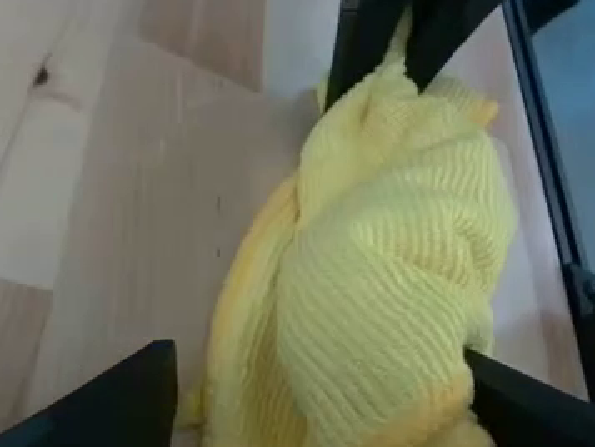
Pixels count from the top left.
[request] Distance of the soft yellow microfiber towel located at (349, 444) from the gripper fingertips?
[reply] 3 cm
